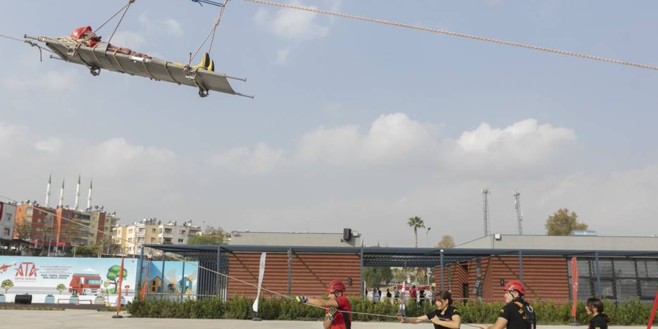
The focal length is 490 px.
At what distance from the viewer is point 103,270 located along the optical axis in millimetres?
41803

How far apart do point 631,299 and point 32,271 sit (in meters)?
43.9

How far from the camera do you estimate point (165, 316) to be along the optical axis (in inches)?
961

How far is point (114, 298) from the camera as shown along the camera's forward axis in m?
40.7

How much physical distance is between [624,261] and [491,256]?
801 centimetres

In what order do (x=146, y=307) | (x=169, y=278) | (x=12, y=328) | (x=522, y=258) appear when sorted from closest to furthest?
(x=12, y=328) → (x=146, y=307) → (x=522, y=258) → (x=169, y=278)

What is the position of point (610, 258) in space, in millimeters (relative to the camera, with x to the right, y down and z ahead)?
(17055, 5711, 30258)

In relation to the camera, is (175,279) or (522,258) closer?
(522,258)

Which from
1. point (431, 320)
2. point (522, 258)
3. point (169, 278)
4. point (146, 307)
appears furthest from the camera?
point (169, 278)

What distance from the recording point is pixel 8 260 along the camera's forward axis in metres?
41.3

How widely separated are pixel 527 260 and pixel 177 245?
2089 cm

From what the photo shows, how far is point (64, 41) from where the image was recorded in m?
12.6

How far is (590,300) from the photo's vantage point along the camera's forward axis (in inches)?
329

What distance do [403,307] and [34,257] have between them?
3383cm

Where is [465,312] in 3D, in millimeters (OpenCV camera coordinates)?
(6918, 7512, 24970)

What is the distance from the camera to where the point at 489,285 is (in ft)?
99.2

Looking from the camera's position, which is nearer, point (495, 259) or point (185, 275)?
point (495, 259)

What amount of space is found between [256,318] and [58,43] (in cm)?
1580

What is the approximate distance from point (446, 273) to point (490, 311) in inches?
619

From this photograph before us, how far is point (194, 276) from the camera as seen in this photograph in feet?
152

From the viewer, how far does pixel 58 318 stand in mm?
22996

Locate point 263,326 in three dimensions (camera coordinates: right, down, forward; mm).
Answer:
(-2744, 6788, 20340)
